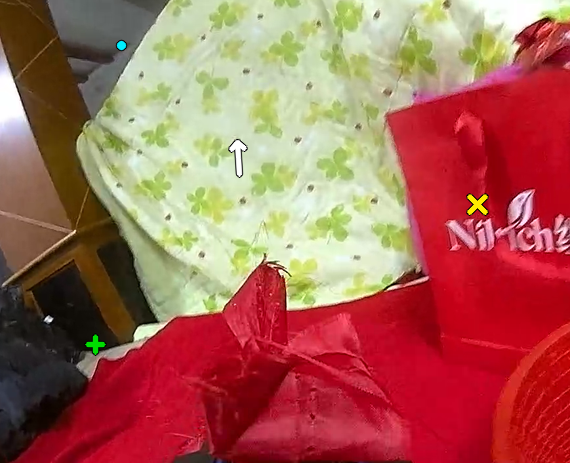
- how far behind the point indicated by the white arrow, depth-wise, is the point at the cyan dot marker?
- 2537 millimeters
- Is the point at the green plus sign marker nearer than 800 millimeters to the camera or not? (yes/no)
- no
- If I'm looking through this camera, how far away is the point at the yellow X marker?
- 380 millimeters
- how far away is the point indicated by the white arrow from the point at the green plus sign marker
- 790 millimeters
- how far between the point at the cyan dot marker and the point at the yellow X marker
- 4300 millimeters
